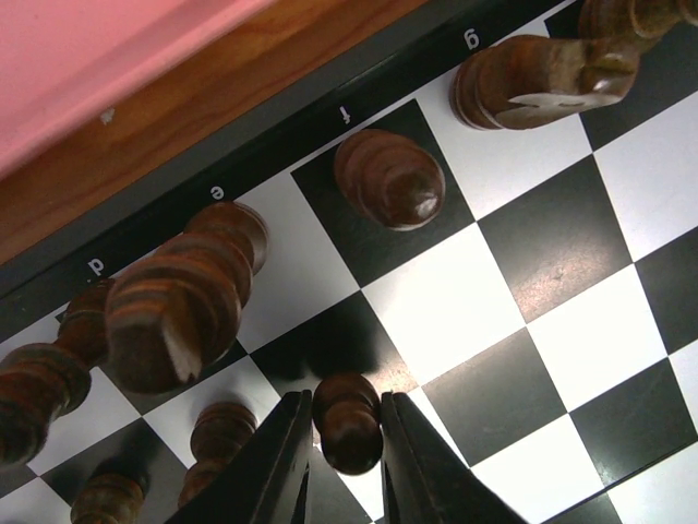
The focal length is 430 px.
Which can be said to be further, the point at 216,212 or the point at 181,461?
the point at 181,461

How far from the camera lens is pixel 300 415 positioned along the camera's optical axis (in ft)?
0.268

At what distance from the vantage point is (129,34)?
0.311 feet

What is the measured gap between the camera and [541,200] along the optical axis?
100mm

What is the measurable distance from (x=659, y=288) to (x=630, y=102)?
0.159 ft

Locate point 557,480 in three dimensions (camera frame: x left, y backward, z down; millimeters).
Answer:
(-63, -124, 63)

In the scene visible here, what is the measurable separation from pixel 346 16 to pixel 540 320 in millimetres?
89

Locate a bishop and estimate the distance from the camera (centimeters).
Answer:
[389, 178], 5.5 centimeters

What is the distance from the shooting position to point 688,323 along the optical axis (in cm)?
11.4

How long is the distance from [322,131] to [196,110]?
3.4cm

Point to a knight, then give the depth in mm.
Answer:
[529,79], 62 mm

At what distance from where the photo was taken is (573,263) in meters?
0.106

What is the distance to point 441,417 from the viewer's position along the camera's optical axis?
0.114m

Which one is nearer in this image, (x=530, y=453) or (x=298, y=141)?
(x=298, y=141)

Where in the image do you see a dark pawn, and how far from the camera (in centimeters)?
(349, 420), 8.3 centimeters

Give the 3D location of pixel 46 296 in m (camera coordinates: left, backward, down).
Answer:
(0.067, -0.095, 0.007)

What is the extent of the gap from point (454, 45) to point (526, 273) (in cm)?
5.5

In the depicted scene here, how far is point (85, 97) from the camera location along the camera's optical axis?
0.087 metres

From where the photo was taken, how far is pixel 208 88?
102 millimetres
